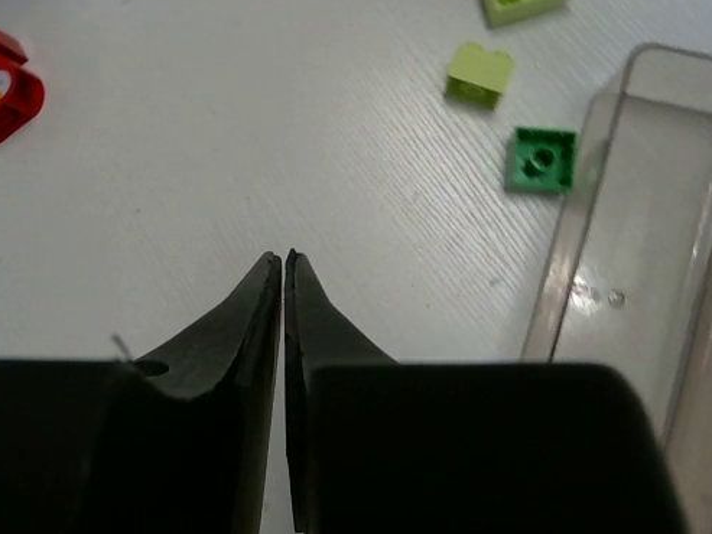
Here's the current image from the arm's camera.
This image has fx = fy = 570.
- Can I get the width of the green brick at (478, 72)?
a) 3.1 centimeters
b) 2.0 centimeters
- a) 3.1 centimeters
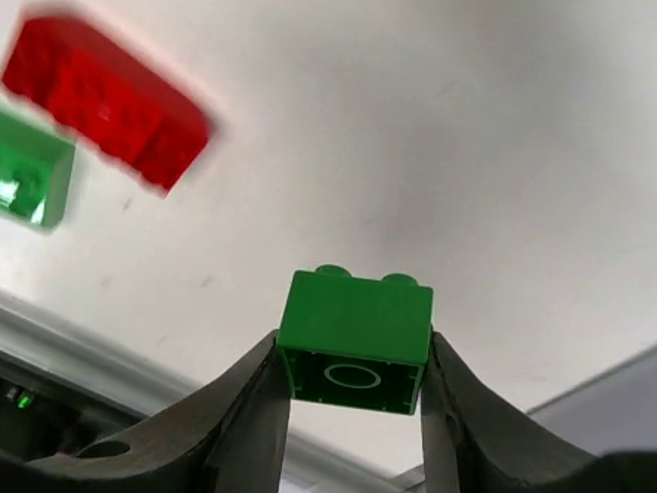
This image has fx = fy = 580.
- Can I get the width of the dark green lego at (353, 341)?
a) 6.7 centimeters
b) 3.3 centimeters
c) 1.7 centimeters
d) 13.6 centimeters
- b) 3.3 centimeters
